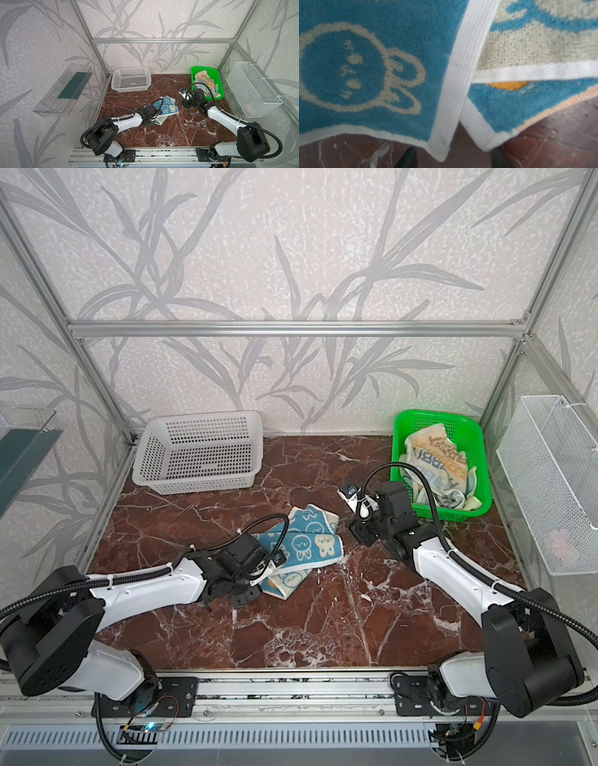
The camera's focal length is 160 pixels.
How far ahead, along the approach direction, is the towel at (351, 21) from the gripper fingers (centimetres)? Answer in a sentence. Looking down the gripper's axis, the fingertips are behind the towel at (351, 21) by 1.9 centimeters.
What is the lateral distance, with direction, from the gripper tips to the towel at (351, 21) (centimetres)? Answer in a sentence. The left/right gap between the gripper fingers and the towel at (351, 21) measures 5.0 centimeters to the left.
